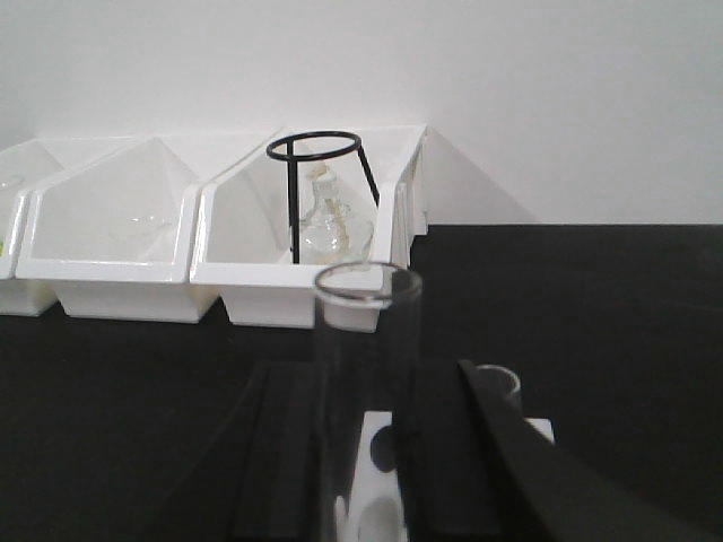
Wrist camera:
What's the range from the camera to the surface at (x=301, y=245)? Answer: About 18.4 in.
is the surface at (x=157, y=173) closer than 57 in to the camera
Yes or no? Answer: yes
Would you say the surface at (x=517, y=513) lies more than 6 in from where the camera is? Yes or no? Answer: no
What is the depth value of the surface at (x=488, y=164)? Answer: Its depth is about 22.4 in.
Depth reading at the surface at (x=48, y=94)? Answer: Estimated at 25.4 in.
